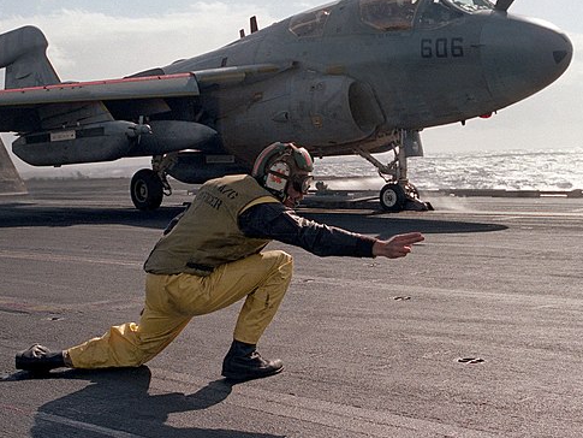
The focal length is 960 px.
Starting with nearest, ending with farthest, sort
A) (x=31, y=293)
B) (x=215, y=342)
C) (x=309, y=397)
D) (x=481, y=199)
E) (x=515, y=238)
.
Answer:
1. (x=309, y=397)
2. (x=215, y=342)
3. (x=31, y=293)
4. (x=515, y=238)
5. (x=481, y=199)

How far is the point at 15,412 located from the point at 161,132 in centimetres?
1644

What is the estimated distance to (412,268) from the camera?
11508 millimetres

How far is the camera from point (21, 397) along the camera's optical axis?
5.93m

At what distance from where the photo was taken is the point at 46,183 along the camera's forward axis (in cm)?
5592

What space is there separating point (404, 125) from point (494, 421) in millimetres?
14912

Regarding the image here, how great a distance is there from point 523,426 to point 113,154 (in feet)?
56.9

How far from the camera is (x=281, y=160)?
6.18 m

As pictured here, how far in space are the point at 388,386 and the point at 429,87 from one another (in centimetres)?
1340

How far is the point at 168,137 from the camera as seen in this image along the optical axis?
70.9 feet

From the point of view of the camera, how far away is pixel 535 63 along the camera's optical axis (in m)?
17.6

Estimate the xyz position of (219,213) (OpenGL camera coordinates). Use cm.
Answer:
(-47, 4, -624)

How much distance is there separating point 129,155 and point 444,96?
7533 mm

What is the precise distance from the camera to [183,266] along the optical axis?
628 cm

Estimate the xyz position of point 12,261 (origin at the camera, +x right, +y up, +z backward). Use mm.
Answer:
(-3972, -609, -13472)

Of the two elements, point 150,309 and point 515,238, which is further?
point 515,238

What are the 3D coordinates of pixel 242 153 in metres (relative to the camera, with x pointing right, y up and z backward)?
(-1.15, 1.53, -22.38)

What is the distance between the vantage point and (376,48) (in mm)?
19202

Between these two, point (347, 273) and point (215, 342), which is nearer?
point (215, 342)

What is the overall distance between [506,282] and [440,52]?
8935 mm

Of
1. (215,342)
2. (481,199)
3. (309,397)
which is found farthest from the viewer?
(481,199)

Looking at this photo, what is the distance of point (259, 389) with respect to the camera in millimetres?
6041

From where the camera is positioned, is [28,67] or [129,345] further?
[28,67]
